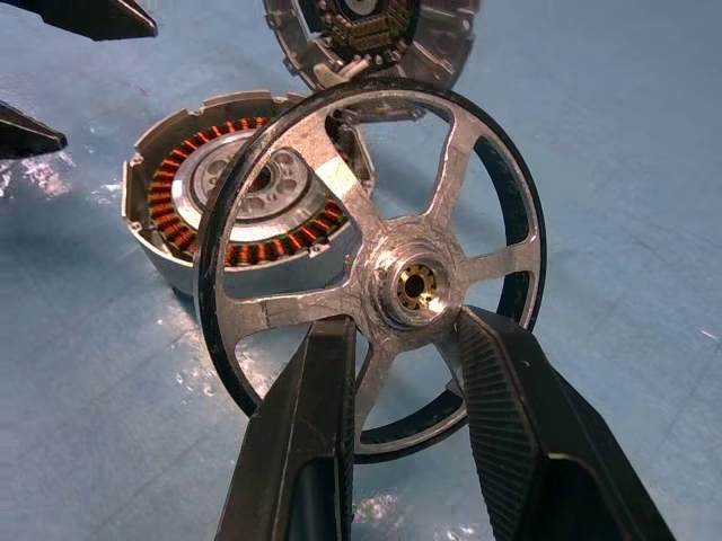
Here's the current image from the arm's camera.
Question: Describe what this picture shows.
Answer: A black gripper holds a spoked metal wheel with a dark rim above a blue surface, where an open motor with copper windings and another round part with electronics are lying.

Question: Tell which is farther away: the spoked rotor at column 372, row 265 or the point at column 34, row 322.
Answer: Farther: the point at column 34, row 322

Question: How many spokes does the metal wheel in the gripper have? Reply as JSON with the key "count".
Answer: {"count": 5}

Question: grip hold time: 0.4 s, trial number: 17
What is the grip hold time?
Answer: 0.4 s

Question: how far apart the spoked rotor at column 372, row 265 and the motor housing at column 209, row 203
Measure in mm. Roughly is fine.
Answer: It comes to 36mm.

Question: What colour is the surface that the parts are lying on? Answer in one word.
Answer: Blue

